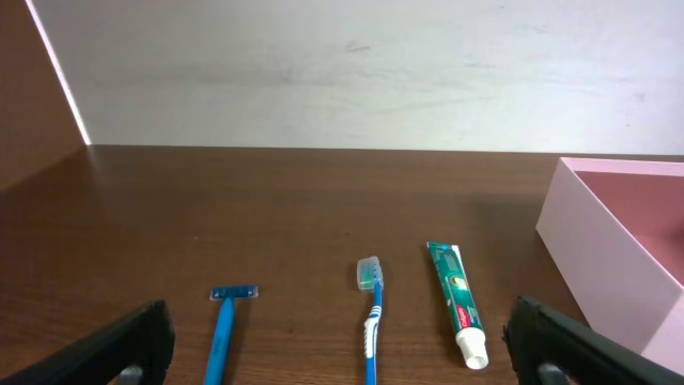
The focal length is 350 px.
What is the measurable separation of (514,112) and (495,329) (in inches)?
16.20

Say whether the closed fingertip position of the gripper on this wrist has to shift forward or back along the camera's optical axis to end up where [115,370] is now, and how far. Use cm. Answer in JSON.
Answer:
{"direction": "back", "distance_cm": 2.4}

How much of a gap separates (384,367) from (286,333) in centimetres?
8.4

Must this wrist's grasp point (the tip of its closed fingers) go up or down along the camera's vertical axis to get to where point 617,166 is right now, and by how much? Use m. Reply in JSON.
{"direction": "up", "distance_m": 0.062}

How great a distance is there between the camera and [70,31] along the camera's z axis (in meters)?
0.575

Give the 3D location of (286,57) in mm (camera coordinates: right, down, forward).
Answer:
(-93, -222, 564)

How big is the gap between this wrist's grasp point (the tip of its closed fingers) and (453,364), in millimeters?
211

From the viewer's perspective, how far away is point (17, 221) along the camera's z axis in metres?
0.442

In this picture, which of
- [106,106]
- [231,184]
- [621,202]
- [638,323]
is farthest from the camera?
[106,106]

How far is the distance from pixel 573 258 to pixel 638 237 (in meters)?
0.128

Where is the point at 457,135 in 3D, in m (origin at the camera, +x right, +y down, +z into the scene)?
(0.200, -0.102, 0.606)

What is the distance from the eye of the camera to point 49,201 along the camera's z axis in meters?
0.487

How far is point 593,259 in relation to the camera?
29.8 cm

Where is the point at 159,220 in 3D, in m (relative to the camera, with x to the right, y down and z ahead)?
(-0.234, 0.035, 0.438)

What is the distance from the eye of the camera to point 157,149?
64.4 centimetres

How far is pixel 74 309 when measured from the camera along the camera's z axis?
0.315 metres

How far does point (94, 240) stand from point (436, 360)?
398 mm

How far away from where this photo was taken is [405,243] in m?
0.390

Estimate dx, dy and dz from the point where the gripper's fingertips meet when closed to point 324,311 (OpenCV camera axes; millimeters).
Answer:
(-16, 72, 214)

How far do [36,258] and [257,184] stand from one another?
0.266 metres

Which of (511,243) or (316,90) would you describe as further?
(316,90)

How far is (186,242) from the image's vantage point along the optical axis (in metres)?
0.400

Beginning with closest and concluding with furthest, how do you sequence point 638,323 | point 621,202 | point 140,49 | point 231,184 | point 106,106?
point 638,323 < point 621,202 < point 231,184 < point 140,49 < point 106,106

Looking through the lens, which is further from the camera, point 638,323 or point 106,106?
point 106,106

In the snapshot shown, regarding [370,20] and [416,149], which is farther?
[416,149]

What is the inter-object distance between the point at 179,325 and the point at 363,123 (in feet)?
1.412

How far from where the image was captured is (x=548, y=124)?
58.1cm
